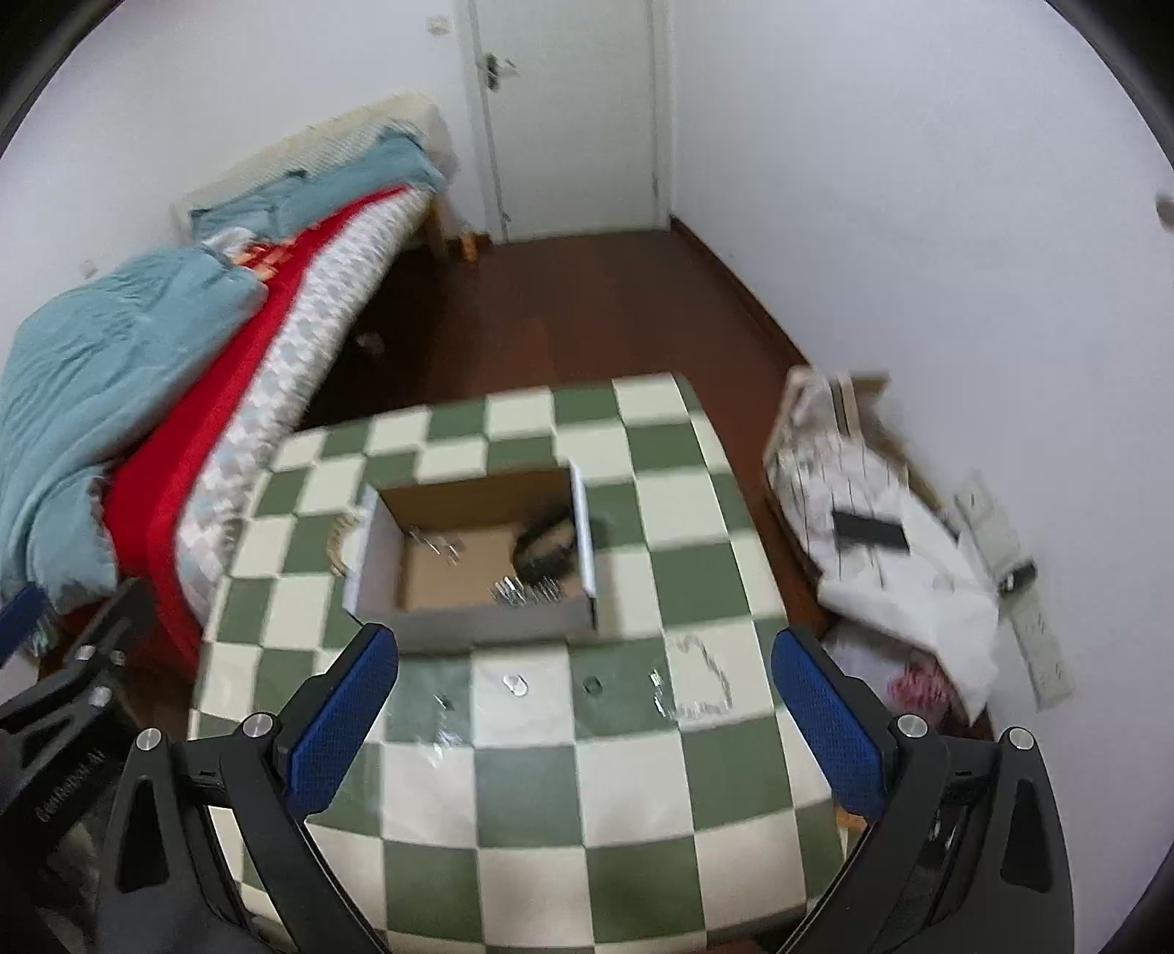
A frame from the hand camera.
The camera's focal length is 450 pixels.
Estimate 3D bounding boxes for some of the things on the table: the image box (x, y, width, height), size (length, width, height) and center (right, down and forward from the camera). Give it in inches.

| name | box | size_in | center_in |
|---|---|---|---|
| open cardboard box | [343, 465, 253, 189] | [7.3, 5.1, 2.7] | [-3.5, 2.6, 13.8] |

